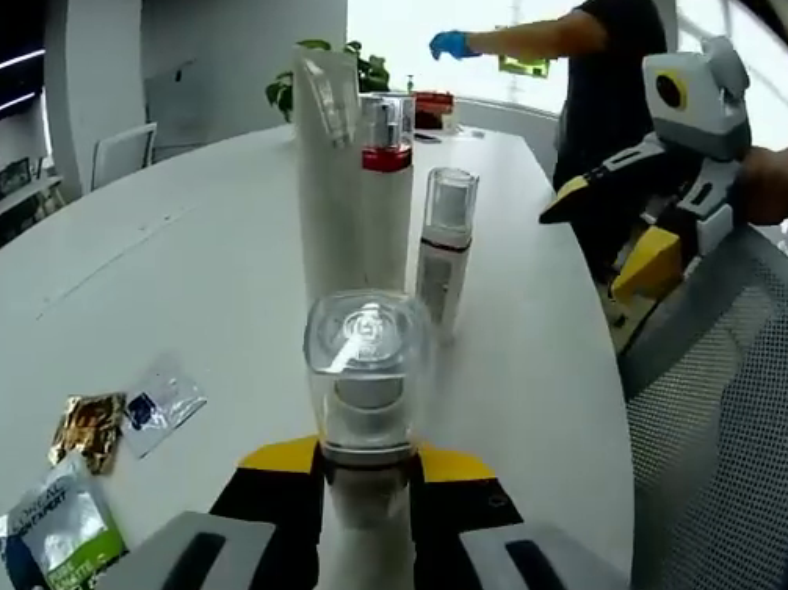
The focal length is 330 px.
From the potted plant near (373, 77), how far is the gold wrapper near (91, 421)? Approximately 976 mm
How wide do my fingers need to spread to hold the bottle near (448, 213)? Approximately 28 mm
